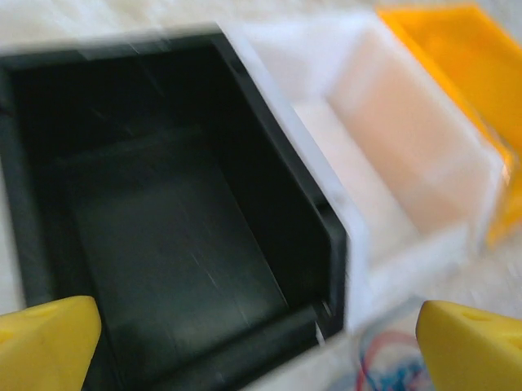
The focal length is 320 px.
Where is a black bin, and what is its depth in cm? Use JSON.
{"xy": [165, 201], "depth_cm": 21.1}
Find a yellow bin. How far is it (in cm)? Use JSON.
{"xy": [465, 50], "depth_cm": 29.0}
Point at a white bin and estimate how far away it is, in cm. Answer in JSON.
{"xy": [413, 166], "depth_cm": 23.0}
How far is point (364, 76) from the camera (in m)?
0.24
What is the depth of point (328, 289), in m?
0.15
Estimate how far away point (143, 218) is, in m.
0.20
